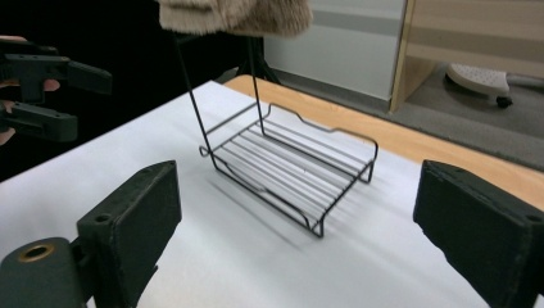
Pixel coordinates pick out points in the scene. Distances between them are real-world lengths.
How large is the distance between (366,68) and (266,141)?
122.0 centimetres

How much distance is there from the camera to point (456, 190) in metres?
0.077

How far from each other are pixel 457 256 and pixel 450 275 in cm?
24.2

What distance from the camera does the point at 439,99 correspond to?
5.180 feet

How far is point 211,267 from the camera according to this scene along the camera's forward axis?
0.999 ft

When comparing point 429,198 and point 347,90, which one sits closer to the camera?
point 429,198

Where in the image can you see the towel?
[238,16]

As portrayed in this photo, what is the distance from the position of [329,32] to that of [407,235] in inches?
56.34

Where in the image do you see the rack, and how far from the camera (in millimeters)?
(289, 173), 400 millimeters

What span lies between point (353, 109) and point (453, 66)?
2.129ft

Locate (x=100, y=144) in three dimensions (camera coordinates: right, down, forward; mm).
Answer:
(-317, -18, 514)

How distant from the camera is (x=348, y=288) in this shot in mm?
270

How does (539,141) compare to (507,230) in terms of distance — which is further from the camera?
(539,141)

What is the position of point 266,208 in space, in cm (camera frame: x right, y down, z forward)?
(-0.7, 7.0, 35.9)

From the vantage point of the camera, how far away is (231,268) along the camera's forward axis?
0.300 meters

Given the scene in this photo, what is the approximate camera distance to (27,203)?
0.414 meters

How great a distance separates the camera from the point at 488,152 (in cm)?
122.0

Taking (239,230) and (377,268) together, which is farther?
(239,230)

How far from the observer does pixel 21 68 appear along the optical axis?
0.829ft
